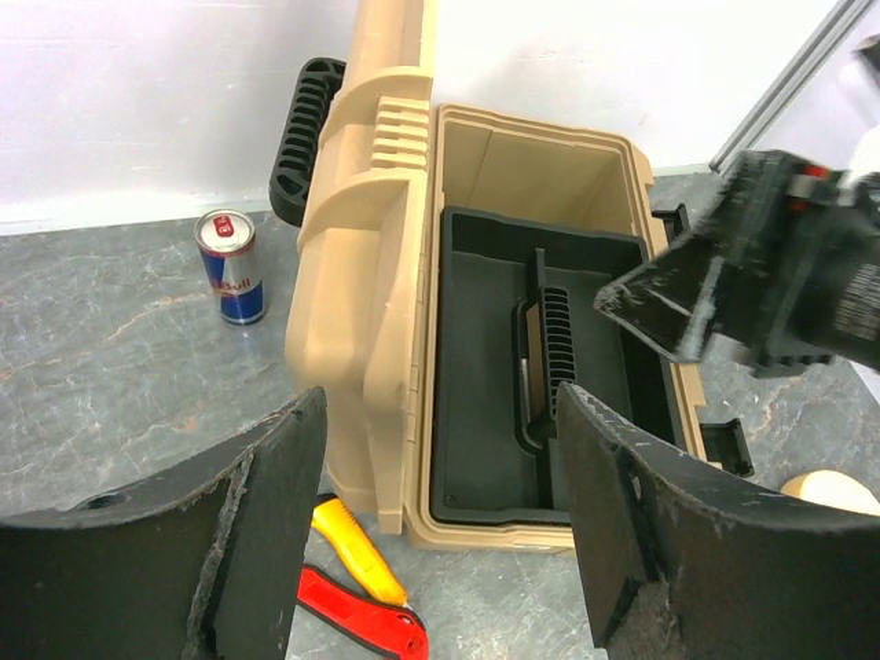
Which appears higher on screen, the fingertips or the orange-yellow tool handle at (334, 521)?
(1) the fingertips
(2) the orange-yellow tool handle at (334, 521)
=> (1)
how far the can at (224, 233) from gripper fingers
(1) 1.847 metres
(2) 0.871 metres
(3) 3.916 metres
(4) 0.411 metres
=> (4)
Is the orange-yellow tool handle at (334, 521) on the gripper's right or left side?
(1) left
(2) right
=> (1)
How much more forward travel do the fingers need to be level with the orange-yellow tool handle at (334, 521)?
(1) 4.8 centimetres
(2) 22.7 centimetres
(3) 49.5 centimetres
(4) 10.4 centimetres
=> (4)
